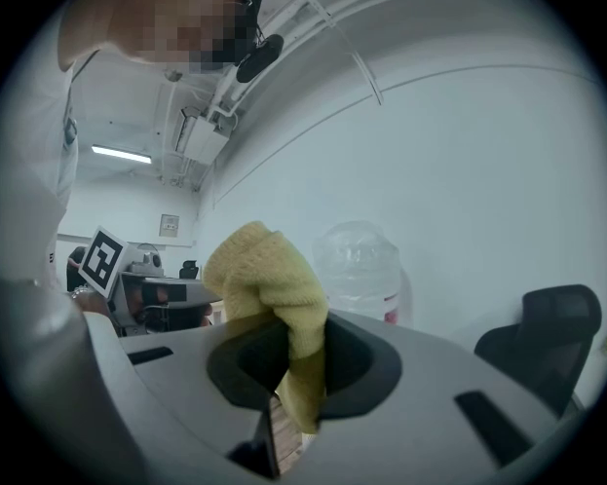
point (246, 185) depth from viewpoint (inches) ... 54.3
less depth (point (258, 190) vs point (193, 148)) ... point (258, 190)
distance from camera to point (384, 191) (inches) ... 21.3
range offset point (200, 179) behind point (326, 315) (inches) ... 107.3
